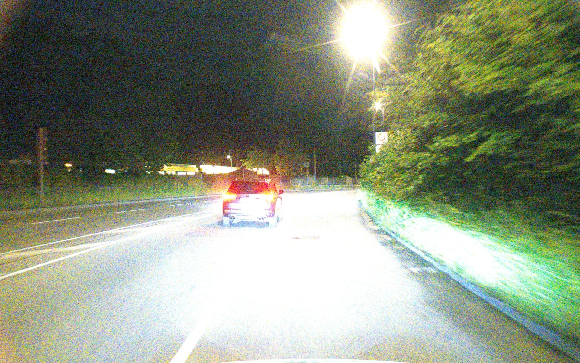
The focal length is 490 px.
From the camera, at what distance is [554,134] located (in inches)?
287

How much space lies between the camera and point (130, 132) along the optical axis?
38.5 m

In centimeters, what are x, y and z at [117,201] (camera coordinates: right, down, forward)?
(-1080, 130, 2967)

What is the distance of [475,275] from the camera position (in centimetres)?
703

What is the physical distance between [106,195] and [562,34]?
2716 centimetres

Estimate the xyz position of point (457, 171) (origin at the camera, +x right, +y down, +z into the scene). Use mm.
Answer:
(3634, -161, 10888)

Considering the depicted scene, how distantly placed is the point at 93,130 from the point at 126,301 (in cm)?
2831

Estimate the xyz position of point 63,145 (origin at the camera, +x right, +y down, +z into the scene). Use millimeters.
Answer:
(-14457, -1965, 30494)

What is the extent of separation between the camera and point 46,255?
1033 cm

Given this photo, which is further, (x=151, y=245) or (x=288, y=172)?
(x=288, y=172)

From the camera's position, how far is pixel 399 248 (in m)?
11.4

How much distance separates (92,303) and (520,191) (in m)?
8.47

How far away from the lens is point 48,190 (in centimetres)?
2772

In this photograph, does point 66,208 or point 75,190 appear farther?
point 75,190

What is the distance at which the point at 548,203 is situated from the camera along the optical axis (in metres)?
7.99

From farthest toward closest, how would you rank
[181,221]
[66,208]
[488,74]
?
[66,208]
[181,221]
[488,74]

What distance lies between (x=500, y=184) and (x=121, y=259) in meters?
7.73

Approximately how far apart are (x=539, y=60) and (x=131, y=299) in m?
6.66

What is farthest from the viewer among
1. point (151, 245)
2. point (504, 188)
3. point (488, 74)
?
point (151, 245)

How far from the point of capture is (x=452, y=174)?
1124cm

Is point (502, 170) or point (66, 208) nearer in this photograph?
point (502, 170)

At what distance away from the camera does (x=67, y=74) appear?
6542cm

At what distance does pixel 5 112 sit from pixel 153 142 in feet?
134
